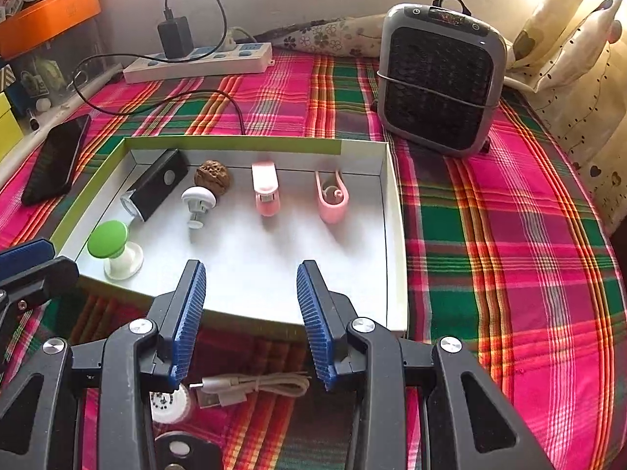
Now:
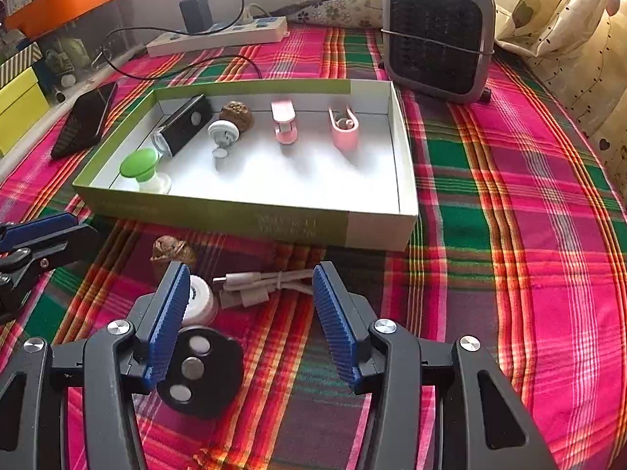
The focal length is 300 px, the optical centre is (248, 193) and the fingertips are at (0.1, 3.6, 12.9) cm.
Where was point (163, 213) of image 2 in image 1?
[134, 302]
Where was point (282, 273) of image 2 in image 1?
[260, 377]
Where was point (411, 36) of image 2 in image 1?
[410, 85]
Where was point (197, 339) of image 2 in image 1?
[176, 444]
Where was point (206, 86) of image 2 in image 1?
[181, 137]
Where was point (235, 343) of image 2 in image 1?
[214, 446]
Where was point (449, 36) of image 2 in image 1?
[453, 87]
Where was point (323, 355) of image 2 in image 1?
[298, 452]
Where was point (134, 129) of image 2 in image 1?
[104, 186]
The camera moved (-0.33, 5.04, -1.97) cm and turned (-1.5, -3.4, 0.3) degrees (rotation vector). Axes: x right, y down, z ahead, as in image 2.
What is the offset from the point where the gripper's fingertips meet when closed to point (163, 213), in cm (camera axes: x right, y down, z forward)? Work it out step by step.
In image 1: (134, 302)
Lens distortion: too large to triangulate
Estimated depth ≈ 19.6 cm
Right of the camera ≈ -5.8 cm
Down from the camera ≈ 1.4 cm
From the fingertips = (right, down, depth) - fingertips = (-5.8, 1.4, 19.6) - (0.1, 3.6, 12.9) = (-5.9, -2.2, 6.7) cm
Between the fingers? no
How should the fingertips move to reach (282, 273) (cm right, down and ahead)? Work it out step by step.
In image 1: (260, 377)
Lens distortion: too large to triangulate
Estimated depth ≈ 16.0 cm
Right of the camera ≈ 1.9 cm
Down from the camera ≈ 4.4 cm
From the fingertips = (right, down, depth) - fingertips = (1.9, 4.4, 16.0) - (0.1, 3.6, 12.9) = (1.8, 0.8, 3.1) cm
Between the fingers? no
